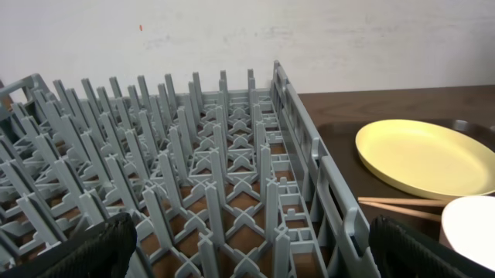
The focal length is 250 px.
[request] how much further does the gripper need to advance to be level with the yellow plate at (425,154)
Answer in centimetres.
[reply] Estimated 26.2 cm.
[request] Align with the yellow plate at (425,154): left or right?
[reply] That's right.
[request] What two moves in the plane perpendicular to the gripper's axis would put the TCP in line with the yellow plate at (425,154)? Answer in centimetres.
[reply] It's 26.9 cm right and 11.6 cm down.
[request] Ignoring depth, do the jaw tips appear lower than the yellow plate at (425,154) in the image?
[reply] Yes.
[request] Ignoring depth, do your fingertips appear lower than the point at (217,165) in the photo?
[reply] Yes.
